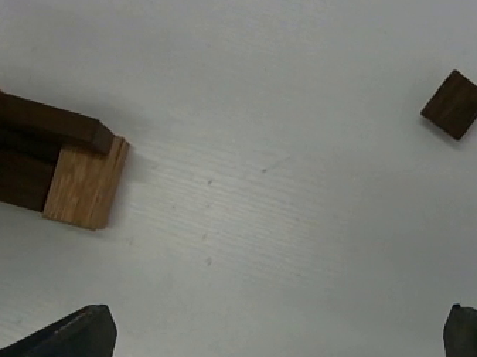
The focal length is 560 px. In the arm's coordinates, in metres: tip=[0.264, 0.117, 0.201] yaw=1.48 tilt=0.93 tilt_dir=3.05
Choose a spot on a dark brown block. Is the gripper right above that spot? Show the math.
Dark brown block: pixel (457, 101)
Going straight down, the gripper lands at: (281, 298)
Gap right in the picture ≈ 0.111 m
Gap up in the picture ≈ 0.121 m
Picture right, in the arm's axes = (cos(yaw), sin(yaw)) = (cos(1.48), sin(1.48)) = (0.091, 0.996)
Picture up, in the arm's axes = (-sin(yaw), cos(yaw)) = (-0.996, 0.091)
Move = gap right × picture right + gap up × picture up = 0.111 × (0.091, 0.996) + 0.121 × (-0.996, 0.091) = (-0.110, 0.122) m
New position = tip + move = (0.264, 0.117) + (-0.110, 0.122) = (0.154, 0.239) m
Distance to move = √((-0.110)² + 0.122²) = 0.164 m
Lined up (within 0.02 m)? 0.164 ≥ 0.02, so no
